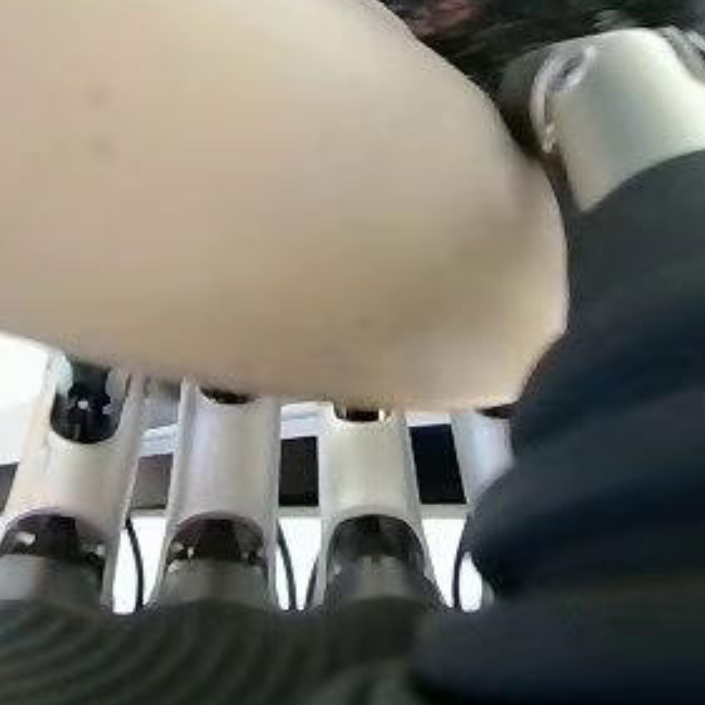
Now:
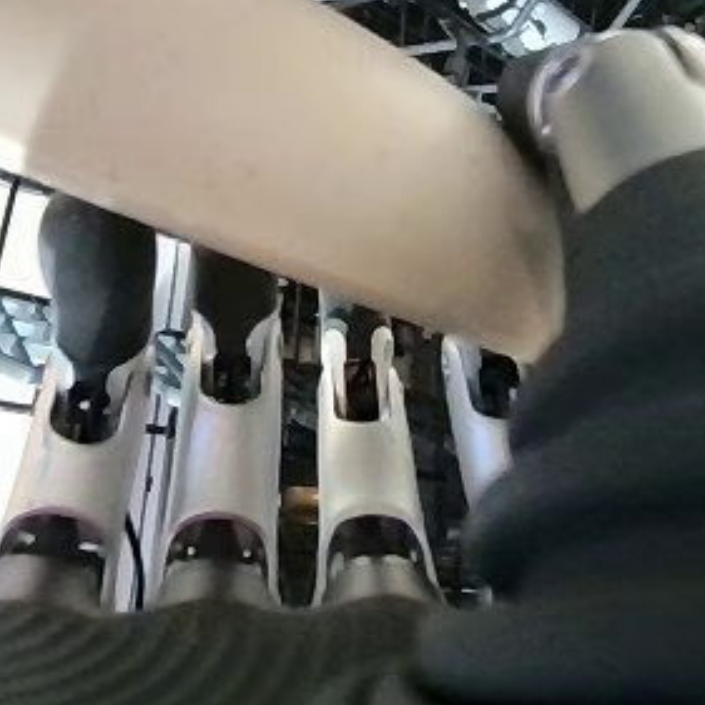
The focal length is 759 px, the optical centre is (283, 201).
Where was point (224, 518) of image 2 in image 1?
on the gripper
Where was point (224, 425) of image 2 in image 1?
on the gripper
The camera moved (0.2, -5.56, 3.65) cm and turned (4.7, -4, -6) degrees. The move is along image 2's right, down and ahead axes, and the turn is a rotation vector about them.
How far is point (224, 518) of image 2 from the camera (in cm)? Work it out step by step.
Match in image 1: it moves with the camera, so can't triangulate
Depth by eye ≈ 8.9 cm
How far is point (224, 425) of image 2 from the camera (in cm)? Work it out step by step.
Match in image 1: it moves with the camera, so can't triangulate
Depth by eye ≈ 9.8 cm
